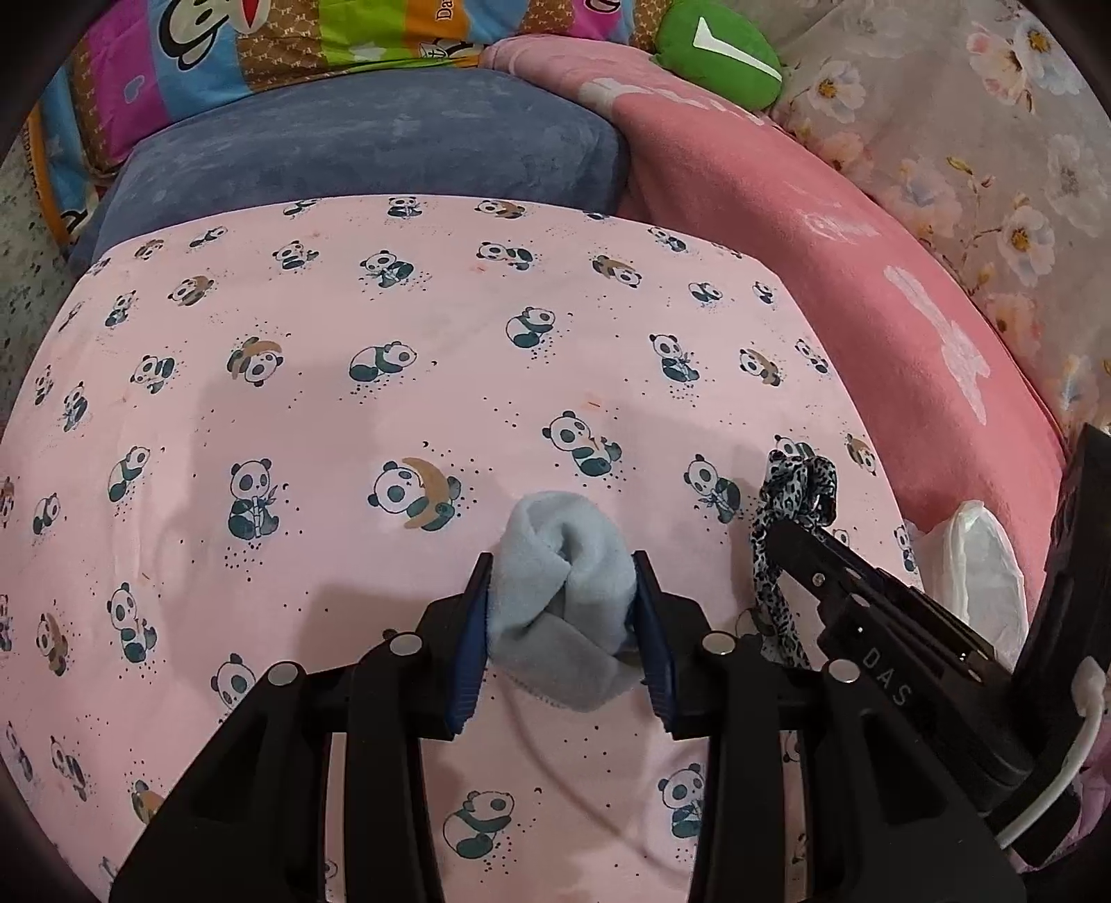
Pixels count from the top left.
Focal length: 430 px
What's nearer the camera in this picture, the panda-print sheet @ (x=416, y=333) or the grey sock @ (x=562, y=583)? the grey sock
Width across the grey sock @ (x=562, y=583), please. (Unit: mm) approximately 34 mm
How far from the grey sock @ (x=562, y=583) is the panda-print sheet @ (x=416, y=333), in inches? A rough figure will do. approximately 6 in
